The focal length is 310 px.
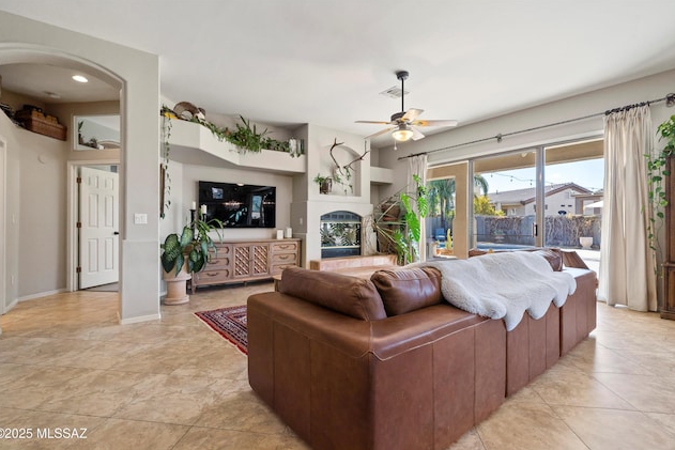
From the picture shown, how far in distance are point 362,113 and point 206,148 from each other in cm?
244

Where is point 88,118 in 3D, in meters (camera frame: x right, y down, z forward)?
(-3.78, -1.62, 4.70)

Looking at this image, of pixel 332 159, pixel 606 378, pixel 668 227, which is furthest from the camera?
pixel 332 159

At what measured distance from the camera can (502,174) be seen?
530 centimetres

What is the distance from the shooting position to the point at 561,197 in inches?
182

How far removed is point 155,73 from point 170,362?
287 cm

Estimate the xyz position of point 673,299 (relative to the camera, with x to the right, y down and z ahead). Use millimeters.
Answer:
(3531, 788, 3287)

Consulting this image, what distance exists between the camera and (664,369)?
7.30 feet

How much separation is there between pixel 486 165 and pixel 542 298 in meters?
4.12

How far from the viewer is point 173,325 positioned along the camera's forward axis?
3.14 m

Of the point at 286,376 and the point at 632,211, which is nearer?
the point at 286,376

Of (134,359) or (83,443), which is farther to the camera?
(134,359)

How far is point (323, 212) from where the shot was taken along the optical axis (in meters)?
5.71

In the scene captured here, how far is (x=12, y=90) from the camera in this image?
409cm

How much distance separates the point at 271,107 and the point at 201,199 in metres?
1.83

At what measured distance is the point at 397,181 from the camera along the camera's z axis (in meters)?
6.90

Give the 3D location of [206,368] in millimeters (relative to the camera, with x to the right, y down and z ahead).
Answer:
(-938, 1030, 2226)

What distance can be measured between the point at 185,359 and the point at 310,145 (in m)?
4.10

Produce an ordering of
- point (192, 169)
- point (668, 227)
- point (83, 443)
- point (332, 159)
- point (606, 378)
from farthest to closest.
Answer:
1. point (332, 159)
2. point (192, 169)
3. point (668, 227)
4. point (606, 378)
5. point (83, 443)

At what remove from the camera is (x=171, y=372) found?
2.15 m

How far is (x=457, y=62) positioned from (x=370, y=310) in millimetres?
3232

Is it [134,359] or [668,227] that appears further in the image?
[668,227]

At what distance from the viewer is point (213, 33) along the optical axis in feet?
9.54
